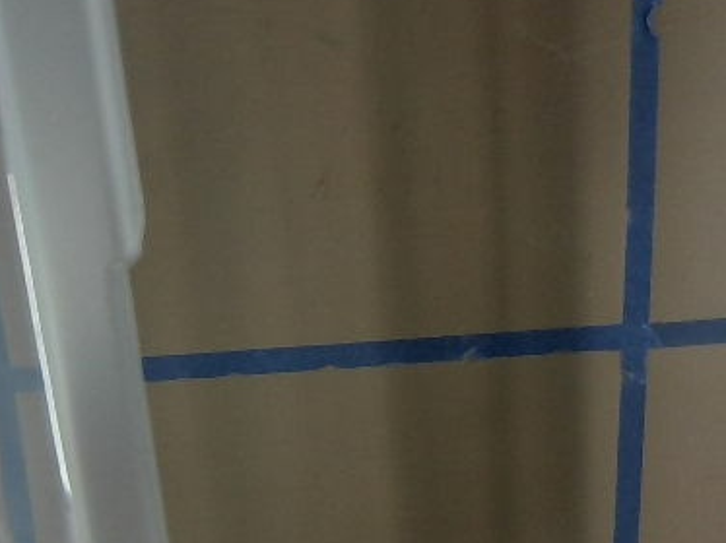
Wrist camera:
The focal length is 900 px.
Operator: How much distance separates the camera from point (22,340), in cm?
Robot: 32.3 cm
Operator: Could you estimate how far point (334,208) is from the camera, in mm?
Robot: 323 mm
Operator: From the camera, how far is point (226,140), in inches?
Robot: 12.3 in
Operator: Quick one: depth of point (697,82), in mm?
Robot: 323 mm
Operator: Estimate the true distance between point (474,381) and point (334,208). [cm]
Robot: 8.6 cm
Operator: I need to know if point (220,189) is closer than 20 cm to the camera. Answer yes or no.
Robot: no
